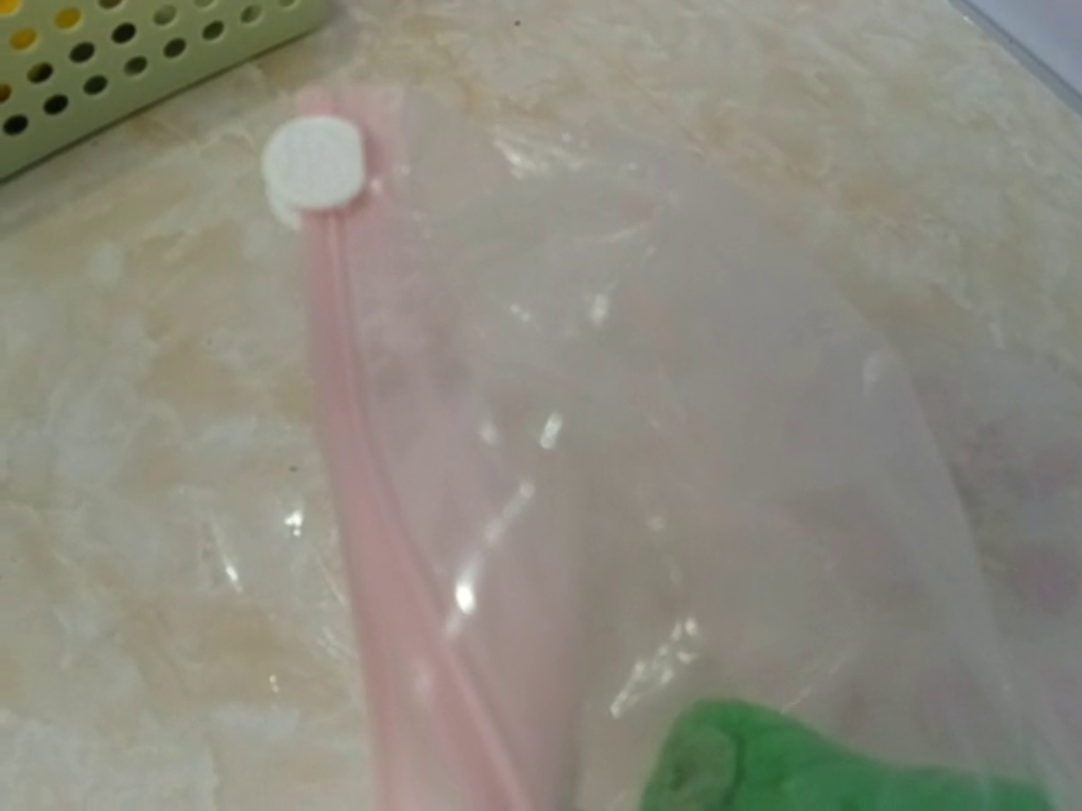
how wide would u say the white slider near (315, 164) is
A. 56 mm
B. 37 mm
B. 37 mm
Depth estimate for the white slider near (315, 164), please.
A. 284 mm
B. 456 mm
A. 284 mm
